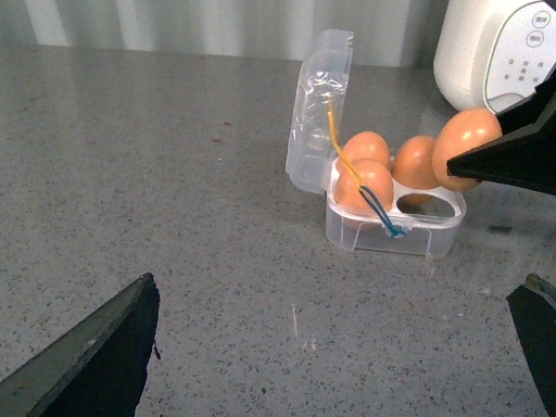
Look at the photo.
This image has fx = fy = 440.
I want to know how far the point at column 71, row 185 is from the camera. Approx. 15.4 inches.
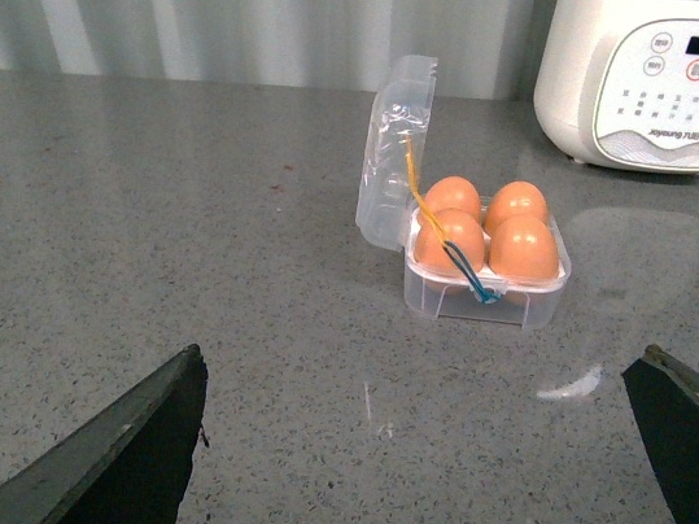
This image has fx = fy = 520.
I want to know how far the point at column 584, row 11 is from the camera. Approx. 18.8 inches.
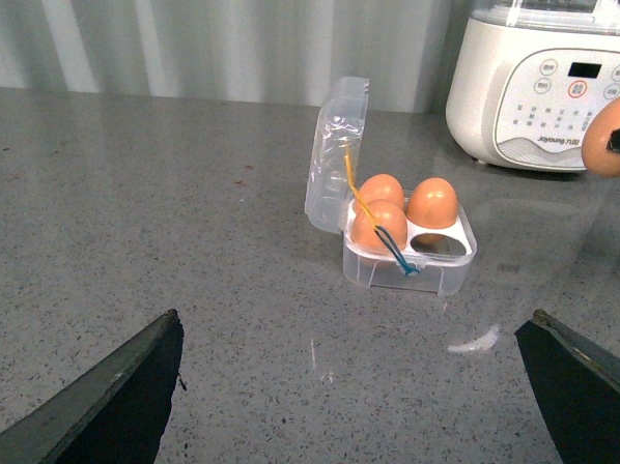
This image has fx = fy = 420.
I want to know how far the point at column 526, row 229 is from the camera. Approx. 16.4 inches.
